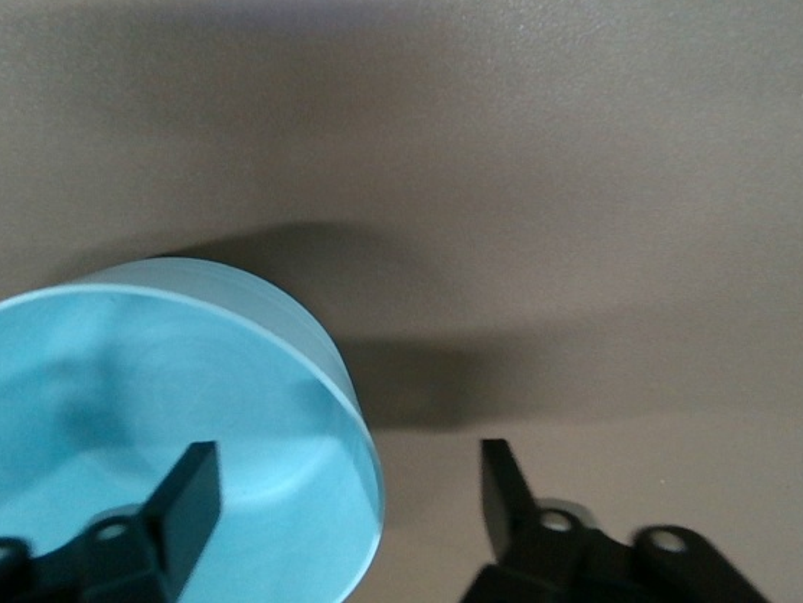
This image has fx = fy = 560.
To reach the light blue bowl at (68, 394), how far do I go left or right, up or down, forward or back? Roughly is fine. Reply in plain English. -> Should be 9 cm to the left, 1 cm up and 2 cm forward.
